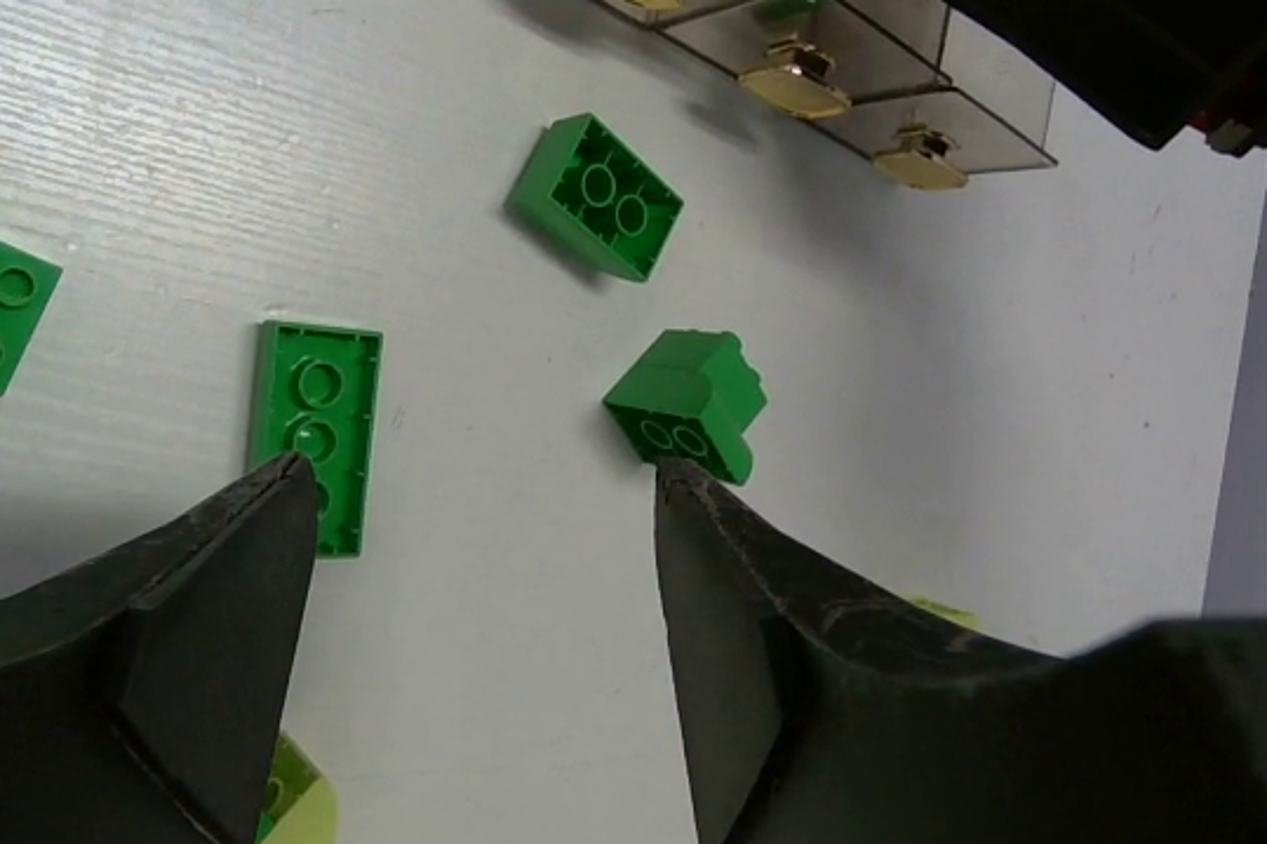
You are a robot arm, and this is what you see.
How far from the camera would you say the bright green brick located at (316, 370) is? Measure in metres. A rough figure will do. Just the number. 0.25
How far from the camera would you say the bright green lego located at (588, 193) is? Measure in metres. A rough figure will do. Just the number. 0.29
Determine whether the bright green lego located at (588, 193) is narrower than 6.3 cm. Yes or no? Yes.
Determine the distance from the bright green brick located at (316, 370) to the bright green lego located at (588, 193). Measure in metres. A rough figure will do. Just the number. 0.10
